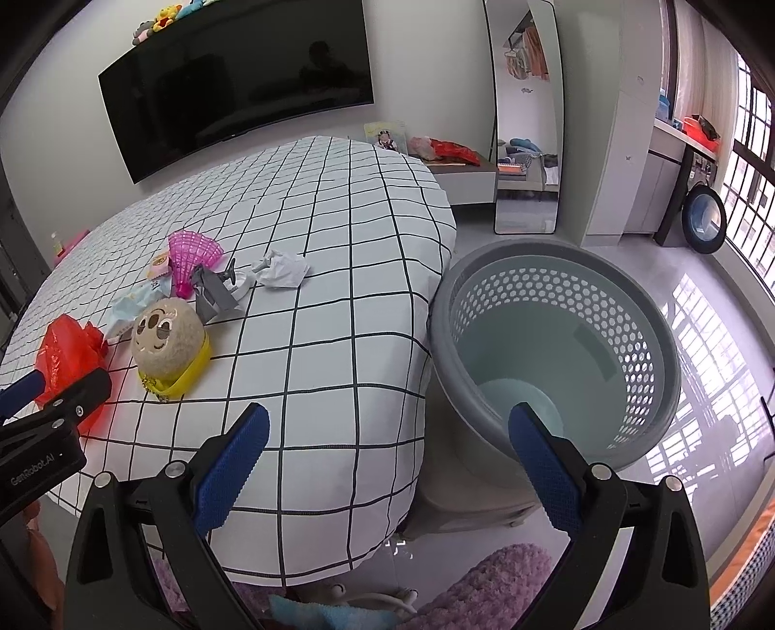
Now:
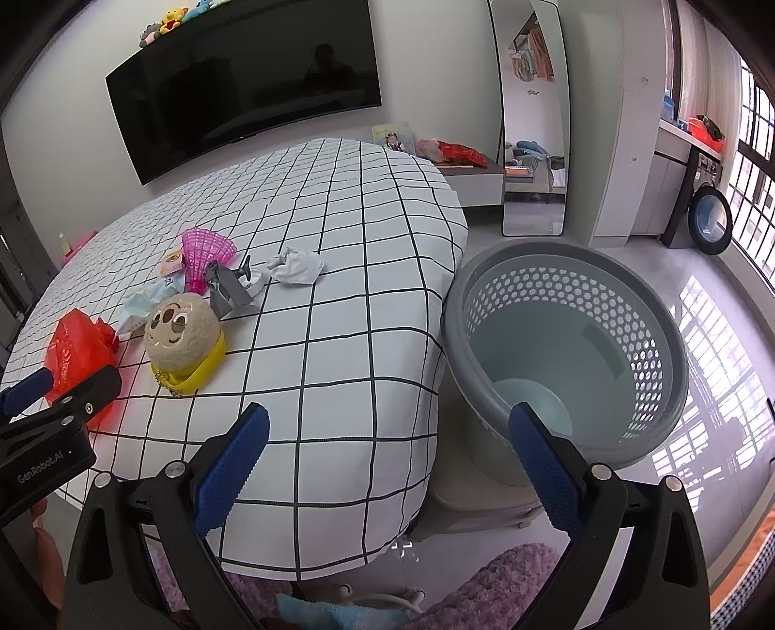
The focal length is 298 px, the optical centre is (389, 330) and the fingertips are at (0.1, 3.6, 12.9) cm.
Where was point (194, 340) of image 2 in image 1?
[179, 346]
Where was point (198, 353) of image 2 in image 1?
[183, 359]
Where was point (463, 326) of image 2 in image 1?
[450, 329]
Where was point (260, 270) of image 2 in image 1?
[245, 273]
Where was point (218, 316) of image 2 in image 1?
[203, 321]
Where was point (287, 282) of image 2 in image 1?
[272, 285]
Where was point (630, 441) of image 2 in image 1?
[622, 445]
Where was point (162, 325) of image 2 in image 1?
[147, 331]
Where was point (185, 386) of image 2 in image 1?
[171, 392]
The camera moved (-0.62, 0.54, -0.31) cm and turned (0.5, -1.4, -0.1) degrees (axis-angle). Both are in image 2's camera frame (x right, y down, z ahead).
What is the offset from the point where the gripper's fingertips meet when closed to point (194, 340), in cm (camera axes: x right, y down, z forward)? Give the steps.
Match in image 1: (179, 346)
Lens distortion: too large to triangulate
Depth by eye ≈ 18.0 cm
Right of the camera ≈ -13.9 cm
Down from the camera ≈ 0.7 cm
Offset = (right, down, depth) - fingertips = (-13.9, 0.7, 18.0) - (0.1, 3.6, 12.9) = (-14.0, -2.9, 5.1) cm
Between the fingers? no
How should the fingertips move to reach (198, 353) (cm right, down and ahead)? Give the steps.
Match in image 1: (183, 359)
Lens distortion: too large to triangulate
Depth by eye ≈ 18.3 cm
Right of the camera ≈ -13.8 cm
Down from the camera ≈ 1.7 cm
Offset = (right, down, depth) - fingertips = (-13.8, 1.7, 18.3) - (0.1, 3.6, 12.9) = (-13.9, -1.9, 5.4) cm
Between the fingers? no
